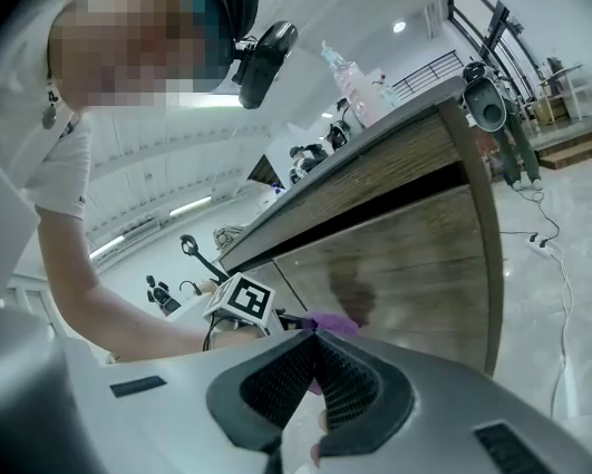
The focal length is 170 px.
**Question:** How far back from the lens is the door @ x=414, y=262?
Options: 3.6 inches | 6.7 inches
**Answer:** 6.7 inches

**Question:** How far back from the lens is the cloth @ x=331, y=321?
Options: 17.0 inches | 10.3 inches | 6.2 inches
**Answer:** 10.3 inches

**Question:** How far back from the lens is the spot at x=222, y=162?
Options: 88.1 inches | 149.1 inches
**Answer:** 149.1 inches

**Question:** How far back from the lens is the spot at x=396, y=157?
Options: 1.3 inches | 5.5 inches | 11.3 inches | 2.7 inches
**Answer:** 5.5 inches

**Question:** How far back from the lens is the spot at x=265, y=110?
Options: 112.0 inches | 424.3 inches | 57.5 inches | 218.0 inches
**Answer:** 112.0 inches

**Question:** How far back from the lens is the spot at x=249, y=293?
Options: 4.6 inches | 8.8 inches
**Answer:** 8.8 inches

